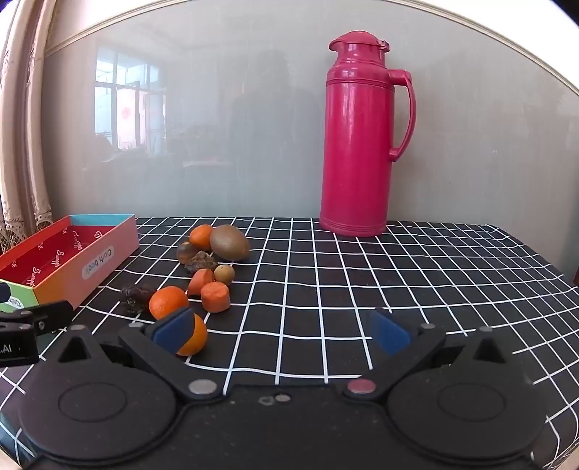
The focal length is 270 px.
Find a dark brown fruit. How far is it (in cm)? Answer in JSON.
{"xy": [228, 240], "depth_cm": 36.2}
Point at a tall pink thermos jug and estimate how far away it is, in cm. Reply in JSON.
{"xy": [360, 152], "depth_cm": 42.7}
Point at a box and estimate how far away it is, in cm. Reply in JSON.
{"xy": [77, 261], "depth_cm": 25.1}
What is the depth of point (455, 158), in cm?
51.6
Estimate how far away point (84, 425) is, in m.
0.034
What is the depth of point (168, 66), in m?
0.470
